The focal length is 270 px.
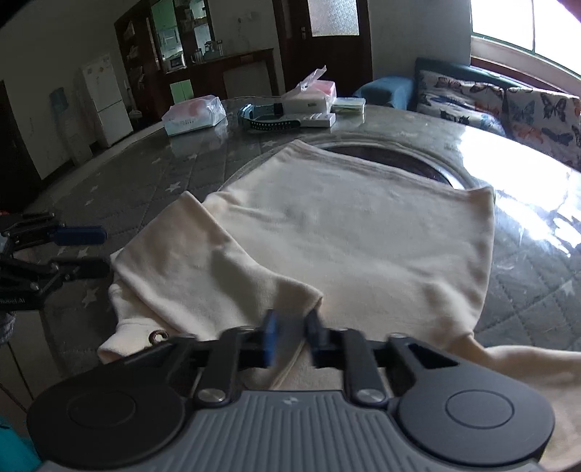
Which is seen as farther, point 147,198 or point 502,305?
point 147,198

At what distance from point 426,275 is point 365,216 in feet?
0.289

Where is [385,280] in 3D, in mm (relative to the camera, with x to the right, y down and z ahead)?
(71, 22, 191)

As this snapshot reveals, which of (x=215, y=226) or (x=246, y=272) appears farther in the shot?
(x=215, y=226)

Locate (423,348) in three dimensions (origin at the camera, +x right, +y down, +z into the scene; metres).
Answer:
(0.043, 0.031, 0.075)

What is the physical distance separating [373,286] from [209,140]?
1.387ft

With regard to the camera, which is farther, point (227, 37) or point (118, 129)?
point (118, 129)

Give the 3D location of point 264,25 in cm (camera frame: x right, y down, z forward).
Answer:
(-24.9, -211.1, 185.7)

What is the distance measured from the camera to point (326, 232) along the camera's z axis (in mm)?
241

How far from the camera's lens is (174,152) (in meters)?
0.455

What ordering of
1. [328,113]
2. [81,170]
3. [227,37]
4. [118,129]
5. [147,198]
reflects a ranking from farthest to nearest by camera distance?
1. [118,129]
2. [81,170]
3. [227,37]
4. [328,113]
5. [147,198]

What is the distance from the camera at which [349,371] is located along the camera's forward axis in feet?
0.213

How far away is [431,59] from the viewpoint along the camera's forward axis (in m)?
1.403

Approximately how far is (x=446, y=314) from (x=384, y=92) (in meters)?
1.356

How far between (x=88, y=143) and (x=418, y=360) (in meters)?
4.726

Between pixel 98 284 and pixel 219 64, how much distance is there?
220.7 cm

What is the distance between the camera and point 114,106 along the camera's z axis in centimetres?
295.8

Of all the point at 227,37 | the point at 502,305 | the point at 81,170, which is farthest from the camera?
the point at 81,170

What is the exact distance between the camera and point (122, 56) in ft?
9.594

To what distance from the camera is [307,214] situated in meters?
0.264

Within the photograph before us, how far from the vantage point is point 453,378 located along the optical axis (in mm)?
56

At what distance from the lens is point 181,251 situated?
0.214 metres

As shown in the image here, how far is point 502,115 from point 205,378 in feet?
6.628
